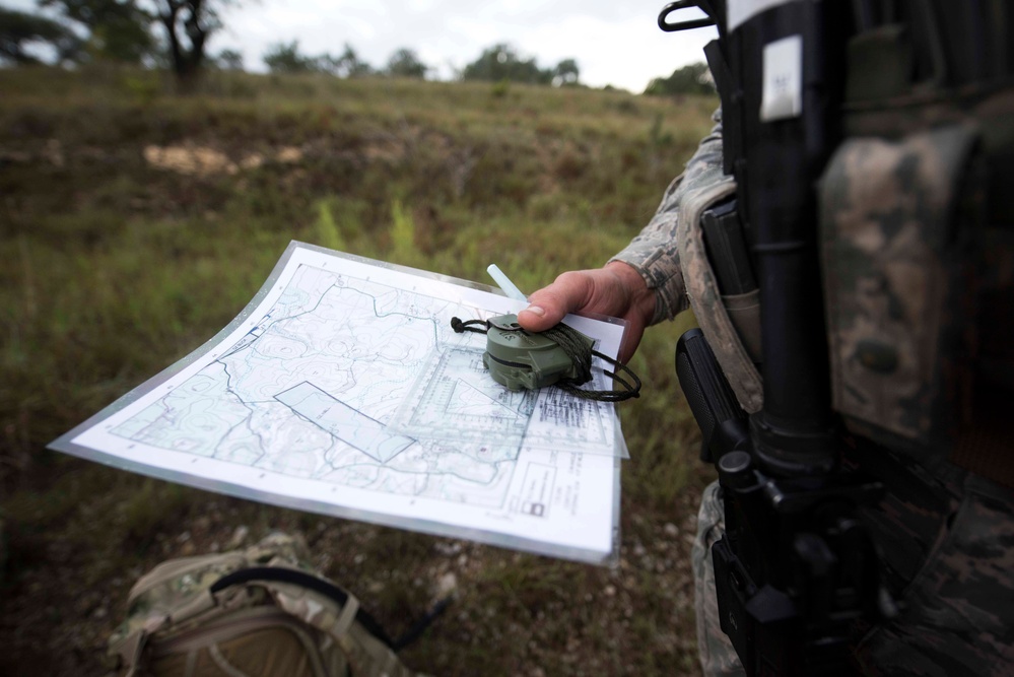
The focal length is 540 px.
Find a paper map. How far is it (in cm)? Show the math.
Position in the image: (377, 413)
Endpoints: (60, 437), (620, 454)
Apparent span = sqrt((620 - 60)^2 + (454 - 437)^2) = 560 px
Real span: about 46.6 cm
Distance from the camera = focal length * real span / apparent span = 540 * 46.6 / 560 = 44.9 cm
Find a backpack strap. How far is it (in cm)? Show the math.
Position in the image: (311, 585)
Endpoints: (231, 572), (392, 641)
Apparent span = sqrt((392 - 231)^2 + (641 - 572)^2) = 175 px
Real span: about 23.0 cm
Distance from the camera = focal length * real span / apparent span = 540 * 23.0 / 175 = 71.0 cm
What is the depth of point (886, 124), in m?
0.302
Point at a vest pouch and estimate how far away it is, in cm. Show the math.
Position in the image: (901, 282)
Endpoints: (901, 444), (904, 136)
Apparent span = sqrt((904 - 901)^2 + (444 - 136)^2) = 308 px
Real span: about 17.0 cm
Distance from the camera = focal length * real span / apparent span = 540 * 17.0 / 308 = 29.8 cm
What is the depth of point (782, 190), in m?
0.328
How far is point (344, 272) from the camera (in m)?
0.575
